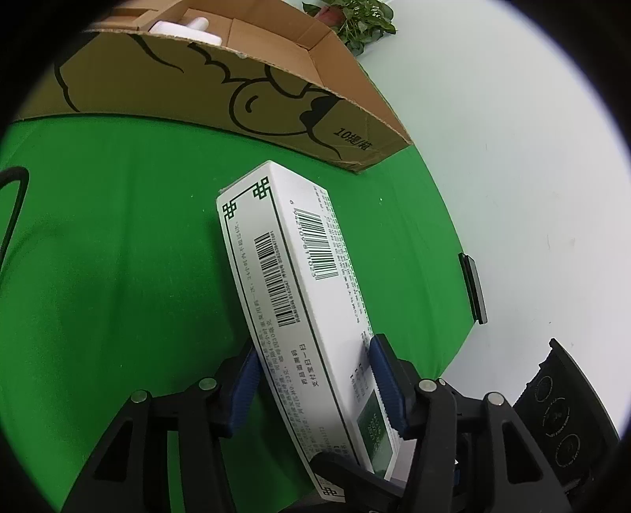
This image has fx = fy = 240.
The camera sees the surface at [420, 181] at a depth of 19 in.
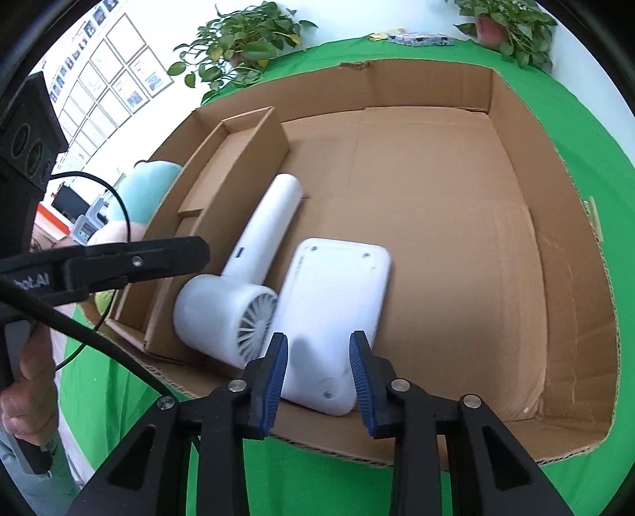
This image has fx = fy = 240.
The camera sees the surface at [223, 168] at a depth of 8 in.
